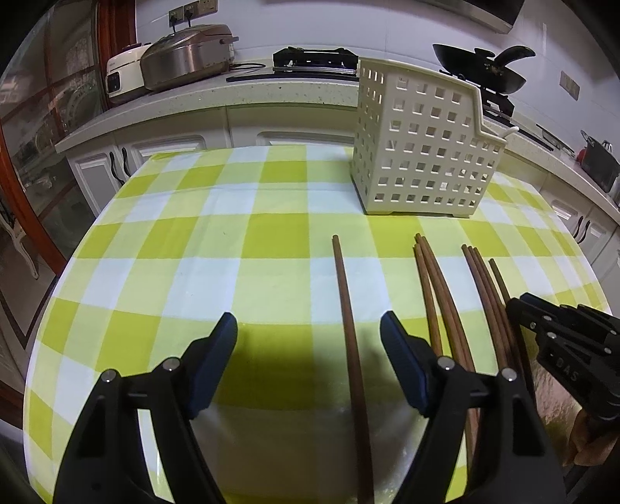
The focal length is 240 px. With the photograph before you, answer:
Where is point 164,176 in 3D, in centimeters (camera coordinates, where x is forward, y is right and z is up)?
(29.3, -21.3, 11.7)

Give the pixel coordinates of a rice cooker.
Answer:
(186, 54)

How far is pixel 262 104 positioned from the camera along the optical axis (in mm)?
370

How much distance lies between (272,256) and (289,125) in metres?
0.321

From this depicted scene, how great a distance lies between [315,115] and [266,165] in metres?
0.166

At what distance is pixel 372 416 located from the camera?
0.113 meters

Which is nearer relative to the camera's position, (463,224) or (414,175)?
(414,175)

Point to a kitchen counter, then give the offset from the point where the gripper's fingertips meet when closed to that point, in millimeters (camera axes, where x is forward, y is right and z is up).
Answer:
[252, 93], offset (208, -98, 316)

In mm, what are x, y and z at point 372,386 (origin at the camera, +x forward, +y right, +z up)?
(126, 39, -79)

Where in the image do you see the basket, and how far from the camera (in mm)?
(422, 151), 176 mm

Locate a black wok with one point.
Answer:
(481, 74)

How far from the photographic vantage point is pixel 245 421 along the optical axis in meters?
0.110

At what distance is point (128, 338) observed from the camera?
136mm

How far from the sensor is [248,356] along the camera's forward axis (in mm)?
138

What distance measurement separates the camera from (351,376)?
130 millimetres

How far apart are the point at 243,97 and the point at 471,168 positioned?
0.373 metres

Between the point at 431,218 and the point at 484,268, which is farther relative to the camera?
the point at 431,218

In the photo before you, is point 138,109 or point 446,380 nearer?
point 446,380

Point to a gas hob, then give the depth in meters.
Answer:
(314, 58), 0.445 meters

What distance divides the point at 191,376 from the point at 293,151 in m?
0.324

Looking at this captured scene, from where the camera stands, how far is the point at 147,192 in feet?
0.869

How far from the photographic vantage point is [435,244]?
206 mm
